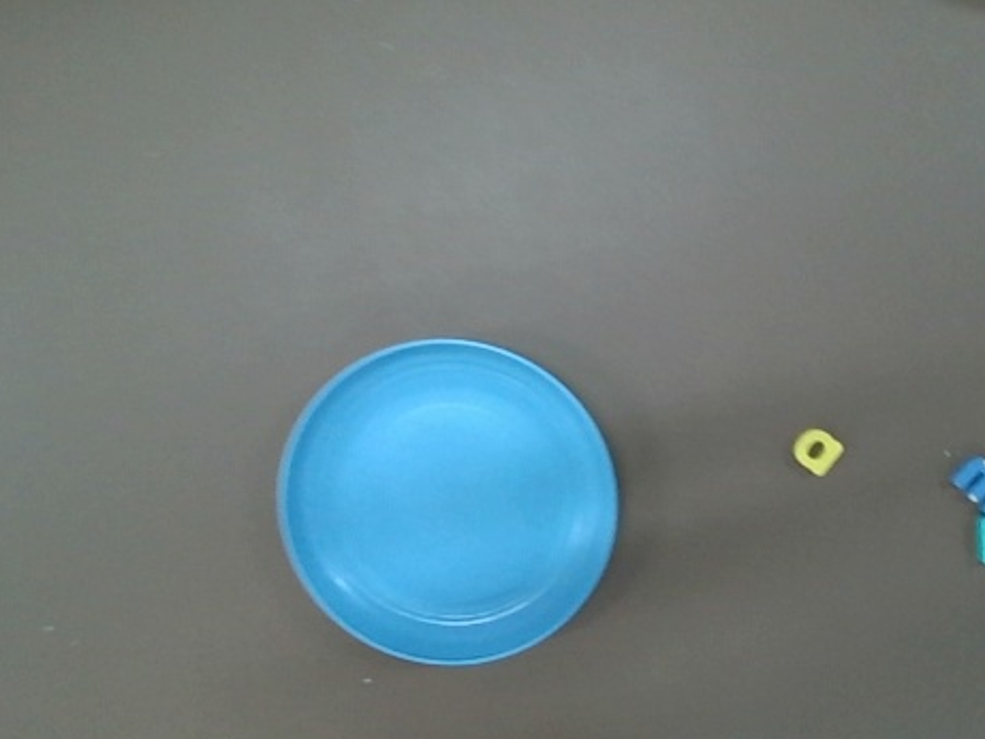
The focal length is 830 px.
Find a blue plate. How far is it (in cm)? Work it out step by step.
Location: (449, 485)
Opposite edges: (278, 501), (616, 501)
Apparent span = 616 - 278 = 338 px
Real span ~ 19.8 cm
Depth = focal length * real span / apparent span = 830 * 19.8 / 338 = 48.6 cm
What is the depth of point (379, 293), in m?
0.488
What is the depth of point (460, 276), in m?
0.486
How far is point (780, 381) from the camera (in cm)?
49.7
